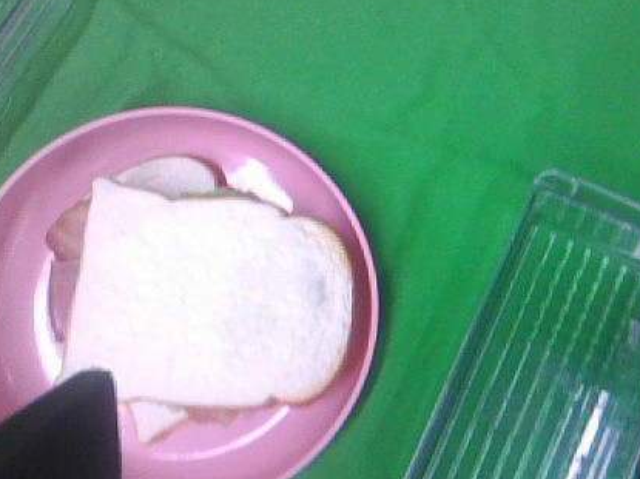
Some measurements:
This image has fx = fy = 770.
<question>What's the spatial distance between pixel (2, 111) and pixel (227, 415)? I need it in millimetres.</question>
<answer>207</answer>
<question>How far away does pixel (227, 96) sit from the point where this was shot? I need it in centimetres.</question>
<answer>43.5</answer>
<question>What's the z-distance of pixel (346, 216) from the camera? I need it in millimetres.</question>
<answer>397</answer>
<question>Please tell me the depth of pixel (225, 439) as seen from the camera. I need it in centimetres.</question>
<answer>40.5</answer>
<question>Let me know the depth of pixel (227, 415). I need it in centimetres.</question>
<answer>38.6</answer>
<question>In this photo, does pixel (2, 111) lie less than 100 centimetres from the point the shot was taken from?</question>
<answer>Yes.</answer>
